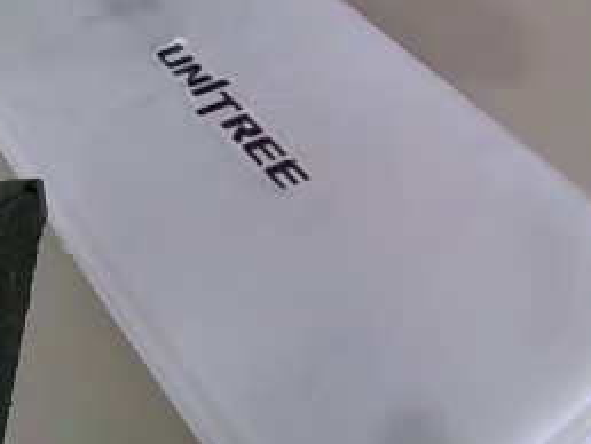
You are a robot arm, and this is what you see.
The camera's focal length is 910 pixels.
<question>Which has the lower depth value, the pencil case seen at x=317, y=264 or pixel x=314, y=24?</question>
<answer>the pencil case seen at x=317, y=264</answer>
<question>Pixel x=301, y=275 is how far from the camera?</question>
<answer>18.7 cm</answer>
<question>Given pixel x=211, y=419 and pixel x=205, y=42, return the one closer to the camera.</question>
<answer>pixel x=211, y=419</answer>
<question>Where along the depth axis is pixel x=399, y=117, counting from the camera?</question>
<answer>20.7 cm</answer>
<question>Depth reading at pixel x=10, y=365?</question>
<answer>9.4 cm</answer>
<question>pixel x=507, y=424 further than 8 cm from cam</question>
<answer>yep</answer>
